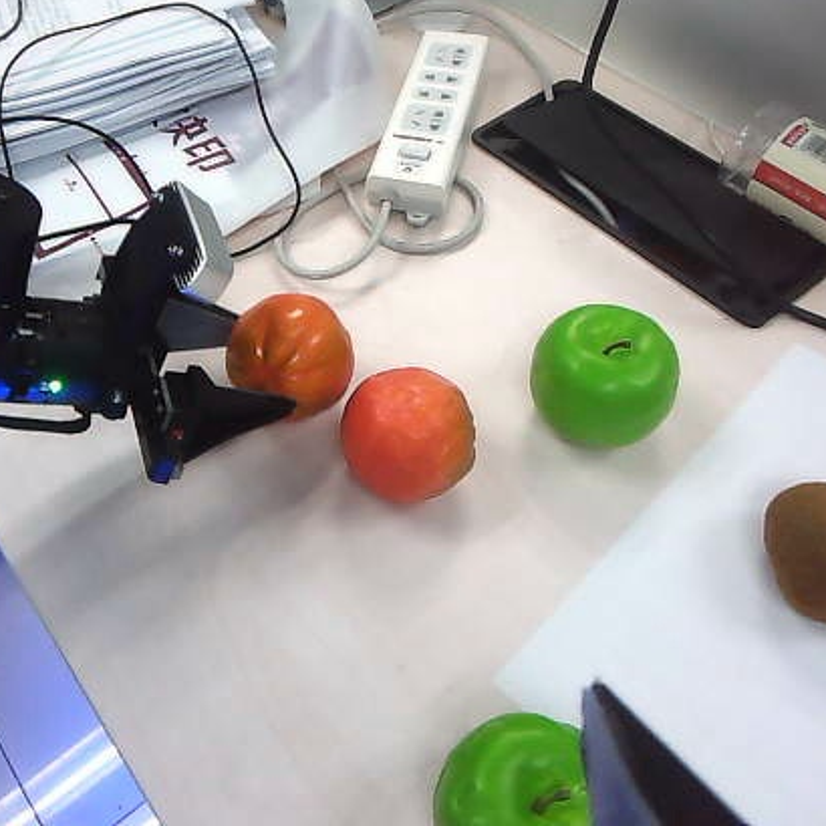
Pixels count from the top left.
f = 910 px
Is pulling the power strip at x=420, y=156 to the right in the photo a way to move it away from the apple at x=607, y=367? -> no
From the camera's view, which side of the power strip faces away from the apple, right or left, so a sideways reach there won't hit the apple? -> left
